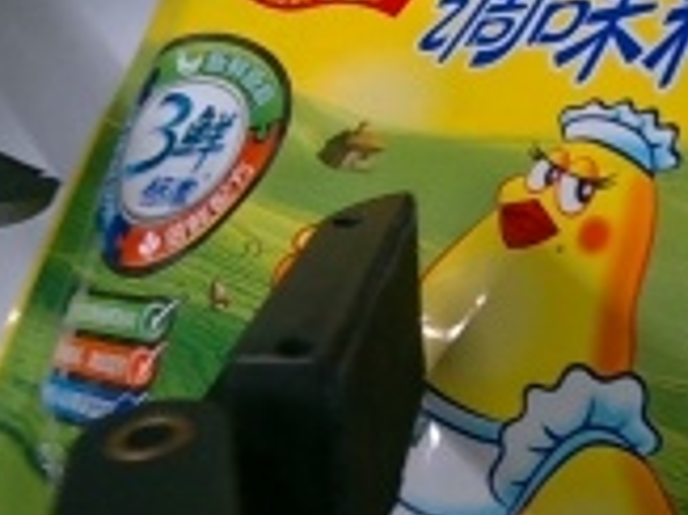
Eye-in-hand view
Of the spot at pixel (82,284) and the spot at pixel (635,183), which one is farther from the camera?
That's the spot at pixel (82,284).
How far from the camera would you say the spot at pixel (293,479) is?
It's about 7.3 cm away.
Depth of the spot at pixel (479,474) from the viewer?
10.2 cm.
Let me know the depth of the spot at pixel (318,436).
7.1 cm.
Say the depth of the spot at pixel (107,280).
The camera is 14.8 cm from the spot at pixel (107,280).
What depth does the camera see the spot at pixel (23,335) at?
15.9 cm.
